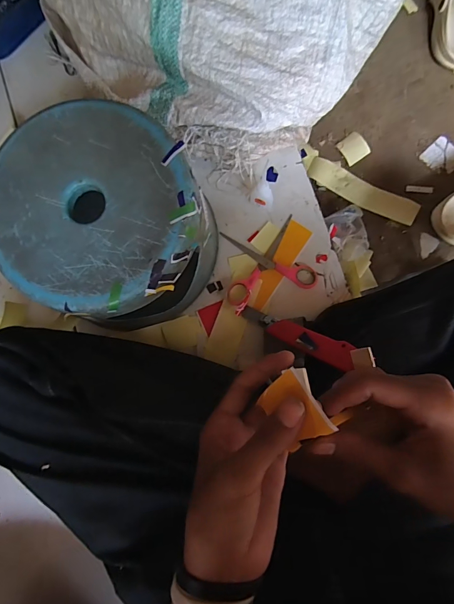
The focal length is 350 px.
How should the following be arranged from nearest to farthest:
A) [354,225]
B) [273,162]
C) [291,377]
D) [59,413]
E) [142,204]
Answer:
[291,377] < [59,413] < [142,204] < [273,162] < [354,225]

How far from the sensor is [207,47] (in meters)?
0.413

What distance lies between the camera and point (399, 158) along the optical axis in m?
0.644

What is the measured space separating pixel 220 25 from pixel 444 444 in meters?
0.464

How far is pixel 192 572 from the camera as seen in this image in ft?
0.726

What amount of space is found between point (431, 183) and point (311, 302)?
0.333m

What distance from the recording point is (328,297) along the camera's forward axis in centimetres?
50.6

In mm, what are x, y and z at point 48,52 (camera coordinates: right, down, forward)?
(-270, -374, 554)

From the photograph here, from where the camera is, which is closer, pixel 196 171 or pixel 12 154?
pixel 12 154

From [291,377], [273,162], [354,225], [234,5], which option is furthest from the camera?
[354,225]

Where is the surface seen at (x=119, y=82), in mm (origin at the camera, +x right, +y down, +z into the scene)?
(-146, -294, 494)

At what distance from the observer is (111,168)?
383 millimetres

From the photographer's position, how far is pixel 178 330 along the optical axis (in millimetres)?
510

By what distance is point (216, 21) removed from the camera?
41.0 centimetres

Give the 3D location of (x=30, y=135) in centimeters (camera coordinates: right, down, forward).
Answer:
(-20.7, -17.3, 38.1)

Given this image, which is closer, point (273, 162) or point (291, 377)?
point (291, 377)

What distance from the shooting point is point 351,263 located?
0.616 metres

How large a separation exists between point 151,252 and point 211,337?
18.5 cm

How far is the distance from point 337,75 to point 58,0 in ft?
1.177

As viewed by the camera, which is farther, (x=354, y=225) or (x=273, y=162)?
(x=354, y=225)

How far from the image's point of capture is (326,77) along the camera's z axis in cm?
45.8

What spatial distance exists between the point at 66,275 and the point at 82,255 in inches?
1.06

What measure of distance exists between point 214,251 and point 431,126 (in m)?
0.481
